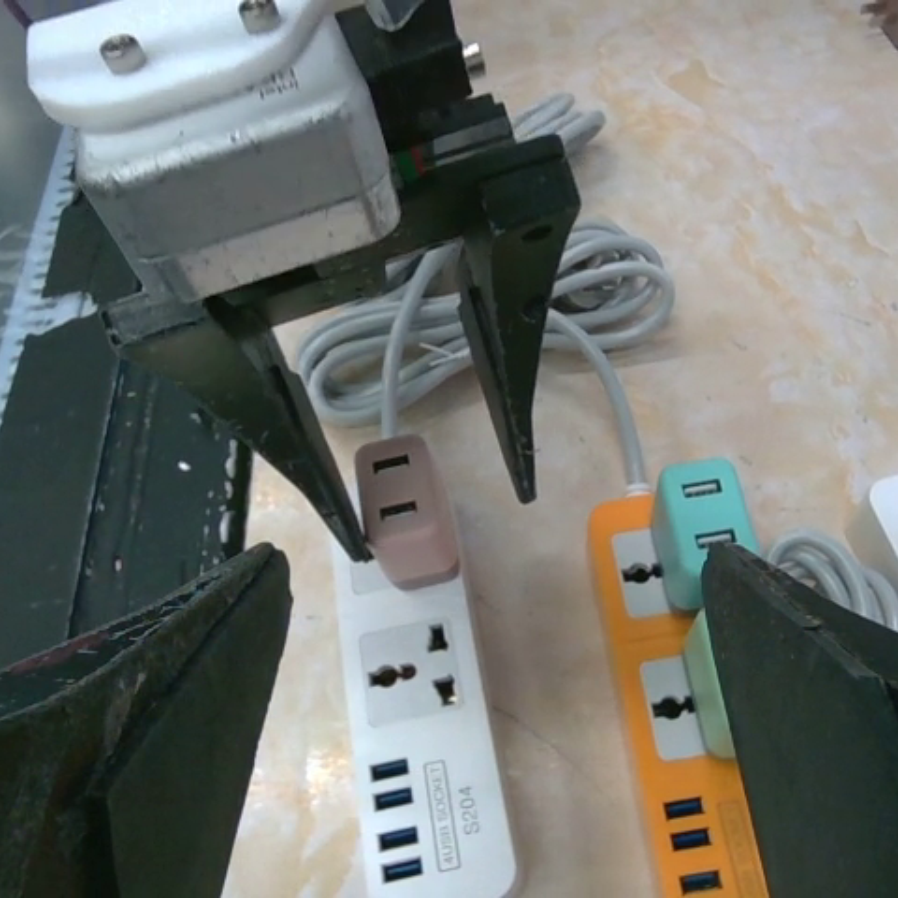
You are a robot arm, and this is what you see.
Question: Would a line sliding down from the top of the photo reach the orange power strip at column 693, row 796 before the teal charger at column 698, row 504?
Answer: No

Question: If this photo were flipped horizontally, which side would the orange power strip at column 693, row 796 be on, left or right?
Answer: Left

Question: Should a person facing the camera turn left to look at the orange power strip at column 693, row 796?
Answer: Yes

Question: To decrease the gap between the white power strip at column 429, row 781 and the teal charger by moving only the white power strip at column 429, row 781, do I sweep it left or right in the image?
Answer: Right

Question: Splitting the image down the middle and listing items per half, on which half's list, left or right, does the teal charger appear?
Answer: Right

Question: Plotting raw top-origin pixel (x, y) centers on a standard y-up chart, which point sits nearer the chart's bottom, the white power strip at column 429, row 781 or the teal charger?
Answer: The teal charger

